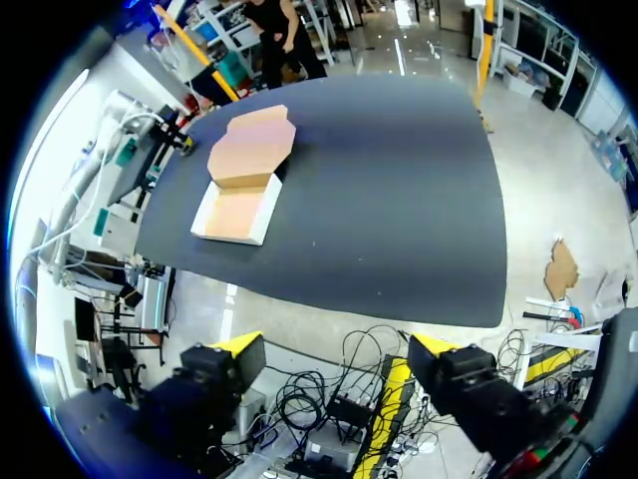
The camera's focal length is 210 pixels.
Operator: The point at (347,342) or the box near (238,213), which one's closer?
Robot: The box near (238,213).
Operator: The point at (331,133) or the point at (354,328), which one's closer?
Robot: The point at (331,133).
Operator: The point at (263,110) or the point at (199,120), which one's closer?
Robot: The point at (263,110).
